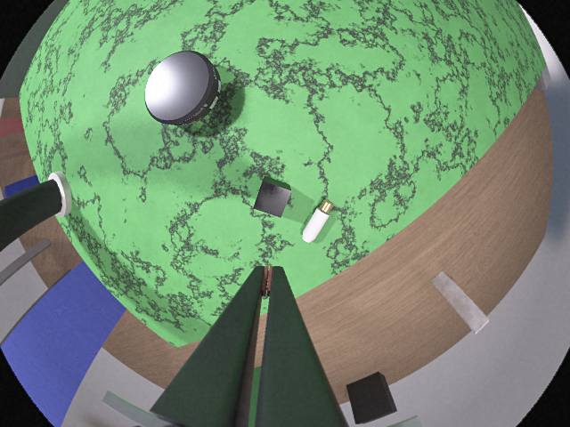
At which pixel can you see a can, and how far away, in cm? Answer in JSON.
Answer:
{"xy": [183, 88], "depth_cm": 14.8}

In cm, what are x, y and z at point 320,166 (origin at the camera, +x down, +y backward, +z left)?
(-5.3, -21.7, -4.0)

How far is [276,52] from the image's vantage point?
6.61 inches

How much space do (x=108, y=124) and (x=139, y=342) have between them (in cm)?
280.1

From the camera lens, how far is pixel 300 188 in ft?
0.737

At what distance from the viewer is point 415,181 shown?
22.5 centimetres

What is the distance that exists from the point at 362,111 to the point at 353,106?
0.49 inches

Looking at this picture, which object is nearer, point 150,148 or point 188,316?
point 150,148

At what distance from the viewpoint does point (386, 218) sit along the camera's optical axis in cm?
24.3

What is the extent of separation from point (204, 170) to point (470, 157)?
407 millimetres

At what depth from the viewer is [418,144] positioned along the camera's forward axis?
0.208 meters

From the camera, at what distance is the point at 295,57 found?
0.171m

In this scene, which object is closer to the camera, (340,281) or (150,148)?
(150,148)

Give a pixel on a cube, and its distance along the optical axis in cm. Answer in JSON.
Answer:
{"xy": [272, 197], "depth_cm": 19.6}

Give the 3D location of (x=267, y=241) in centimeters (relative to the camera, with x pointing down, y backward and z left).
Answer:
(3.6, -24.7, 2.2)

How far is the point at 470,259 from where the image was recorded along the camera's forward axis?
132.9 centimetres

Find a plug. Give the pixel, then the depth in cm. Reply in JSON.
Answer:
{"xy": [317, 221], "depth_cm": 22.2}

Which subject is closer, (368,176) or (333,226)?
(368,176)

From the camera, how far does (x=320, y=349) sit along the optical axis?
1.585 metres

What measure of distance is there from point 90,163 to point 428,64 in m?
0.530
